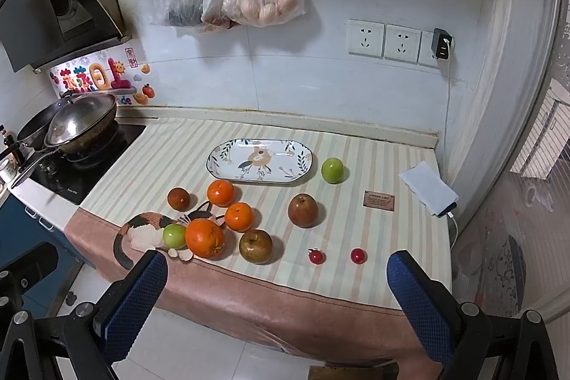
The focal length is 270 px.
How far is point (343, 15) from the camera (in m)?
0.528
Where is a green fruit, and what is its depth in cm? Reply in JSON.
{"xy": [332, 168], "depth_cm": 60.4}
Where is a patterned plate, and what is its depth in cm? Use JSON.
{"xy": [258, 161], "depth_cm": 70.3}
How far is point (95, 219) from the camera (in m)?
0.612
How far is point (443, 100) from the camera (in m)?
0.589
